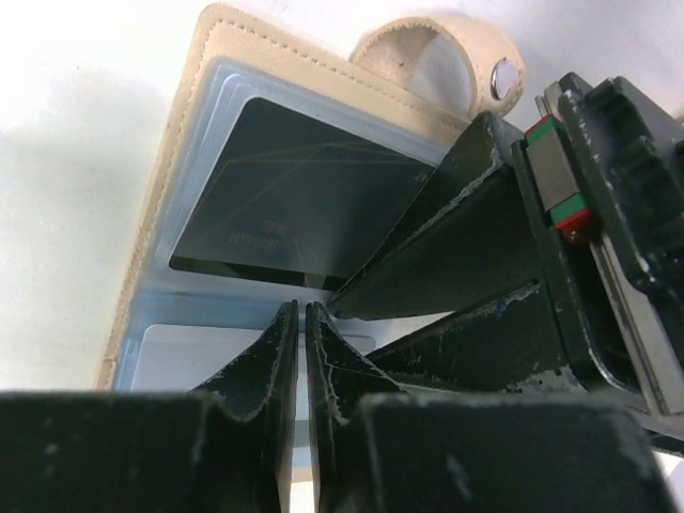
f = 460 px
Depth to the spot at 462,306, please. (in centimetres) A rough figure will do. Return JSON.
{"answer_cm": 15}

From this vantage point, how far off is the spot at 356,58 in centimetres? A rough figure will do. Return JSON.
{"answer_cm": 13}

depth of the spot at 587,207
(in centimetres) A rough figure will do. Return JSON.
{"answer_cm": 9}

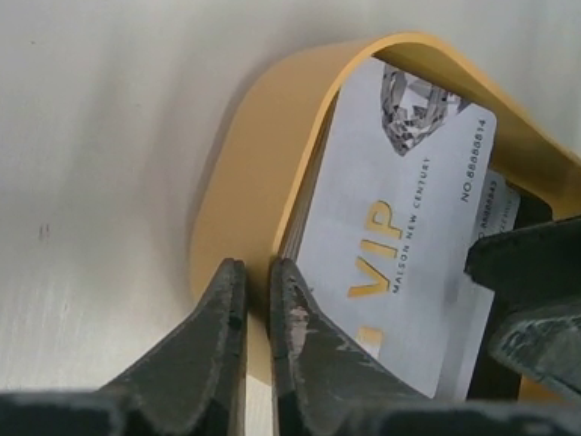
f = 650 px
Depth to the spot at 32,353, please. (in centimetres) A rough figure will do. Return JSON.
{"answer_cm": 16}

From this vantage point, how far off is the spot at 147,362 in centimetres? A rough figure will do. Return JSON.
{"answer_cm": 9}

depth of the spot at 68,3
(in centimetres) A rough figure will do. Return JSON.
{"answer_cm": 15}

